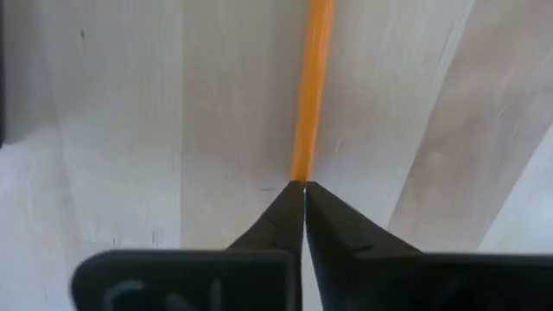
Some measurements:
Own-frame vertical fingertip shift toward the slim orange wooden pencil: up
